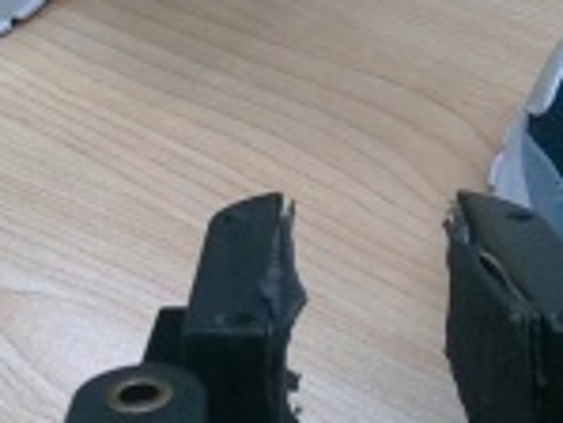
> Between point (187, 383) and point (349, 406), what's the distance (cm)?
13.5cm
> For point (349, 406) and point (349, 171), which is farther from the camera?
point (349, 171)
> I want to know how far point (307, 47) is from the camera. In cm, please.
29.2cm
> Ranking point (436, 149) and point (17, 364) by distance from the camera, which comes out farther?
point (436, 149)
